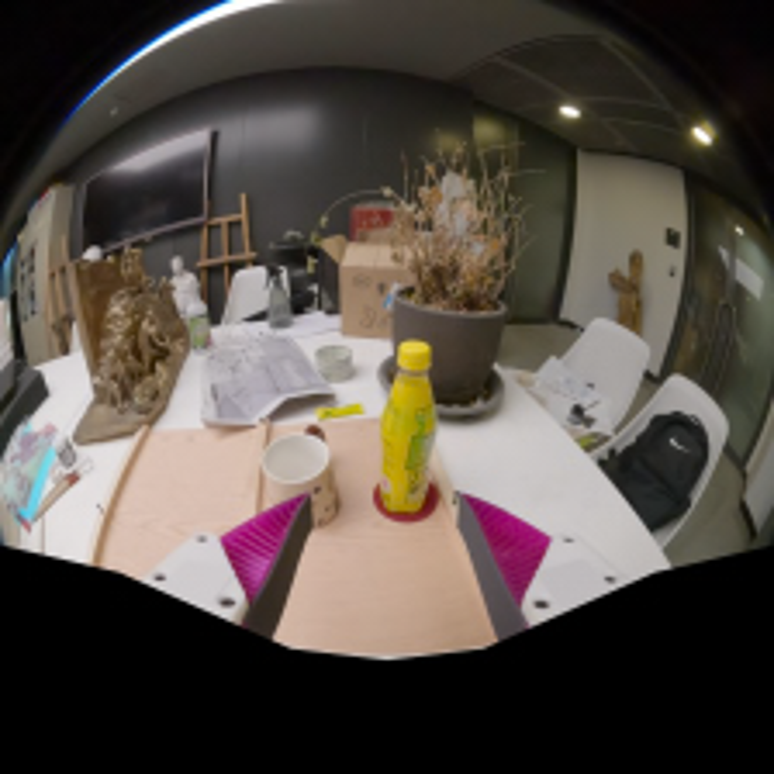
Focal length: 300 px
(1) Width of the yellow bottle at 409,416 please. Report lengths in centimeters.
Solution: 5.4 centimeters
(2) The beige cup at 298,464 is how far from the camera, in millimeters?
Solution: 384 millimeters
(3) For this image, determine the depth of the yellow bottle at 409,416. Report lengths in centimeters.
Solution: 30.1 centimeters
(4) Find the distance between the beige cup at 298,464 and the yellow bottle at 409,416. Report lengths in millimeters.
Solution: 180 millimeters
